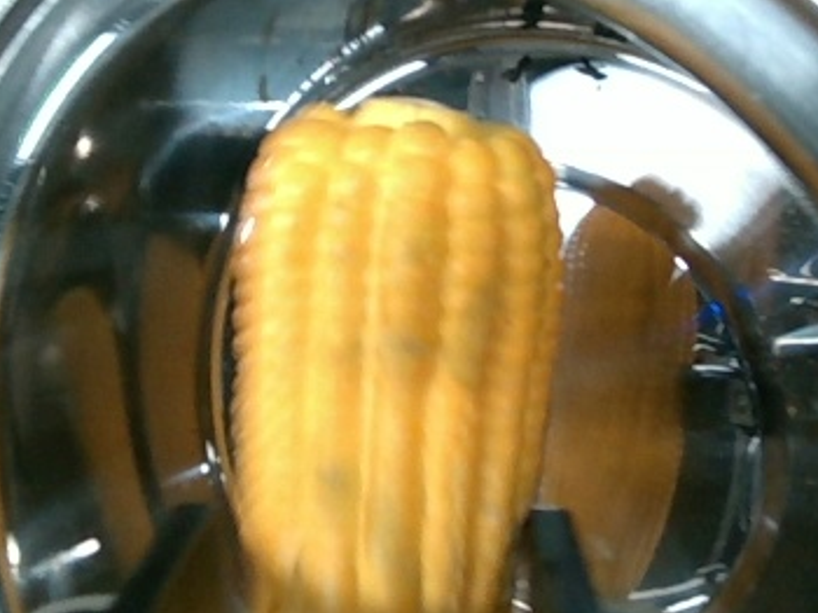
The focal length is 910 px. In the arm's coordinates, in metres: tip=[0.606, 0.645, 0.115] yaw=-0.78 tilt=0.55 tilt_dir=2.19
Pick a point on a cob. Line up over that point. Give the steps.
Cob: at (384, 436)
Where the gripper would land: (376, 555)
Offset right in the picture ~ 0.014 m
Offset up in the picture ~ 0.028 m
Picture right, in the arm's axes = (cos(yaw), sin(yaw)) = (cos(-0.78), sin(-0.78)) = (0.711, -0.703)
Picture up, in the arm's axes = (-sin(yaw), cos(yaw)) = (0.703, 0.711)
Move = offset right * picture right + offset up * picture up = 0.014 * (0.711, -0.703) + 0.028 * (0.703, 0.711) = (0.030, 0.010) m
Target = tip + move = (0.606, 0.645) + (0.030, 0.010) = (0.636, 0.655) m
Distance to move = sqrt(0.030**2 + 0.010**2) = 0.032 m
Lined up already (within 0.02 m)? 0.032 >= 0.02, so no
